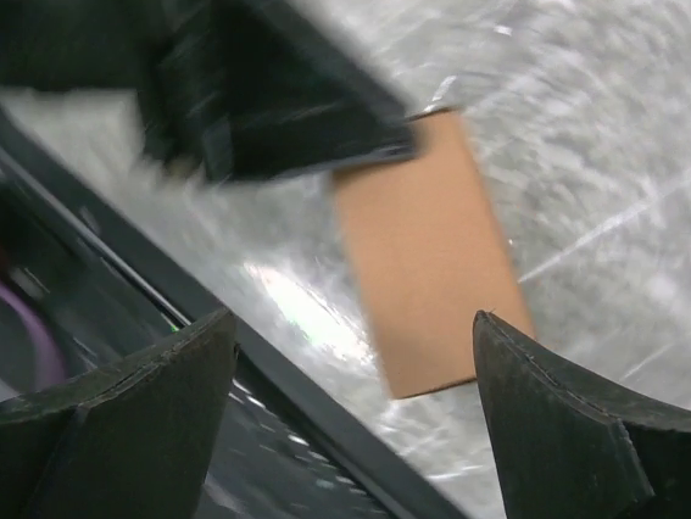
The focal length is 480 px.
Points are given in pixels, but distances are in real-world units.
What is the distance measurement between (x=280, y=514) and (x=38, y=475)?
0.280 metres

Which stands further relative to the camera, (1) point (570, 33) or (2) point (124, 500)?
(1) point (570, 33)

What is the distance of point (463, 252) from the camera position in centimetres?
18.7

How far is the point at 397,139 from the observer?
0.190m

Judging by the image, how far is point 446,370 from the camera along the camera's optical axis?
0.175 meters

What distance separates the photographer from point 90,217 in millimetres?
375

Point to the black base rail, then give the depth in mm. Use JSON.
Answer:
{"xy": [336, 437], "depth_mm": 307}

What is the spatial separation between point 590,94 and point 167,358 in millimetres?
287

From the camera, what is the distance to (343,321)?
312 mm

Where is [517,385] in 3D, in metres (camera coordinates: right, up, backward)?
(0.037, -0.027, -0.101)

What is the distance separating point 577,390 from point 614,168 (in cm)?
24.1

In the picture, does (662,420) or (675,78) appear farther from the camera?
(675,78)

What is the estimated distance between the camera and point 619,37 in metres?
0.283

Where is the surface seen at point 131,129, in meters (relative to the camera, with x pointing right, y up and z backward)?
(-0.163, 0.099, -0.372)

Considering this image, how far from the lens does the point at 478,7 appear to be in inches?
12.13

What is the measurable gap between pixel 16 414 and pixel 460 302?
0.472 feet

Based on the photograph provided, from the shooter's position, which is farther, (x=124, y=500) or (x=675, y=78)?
(x=675, y=78)

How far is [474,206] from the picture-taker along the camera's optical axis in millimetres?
191
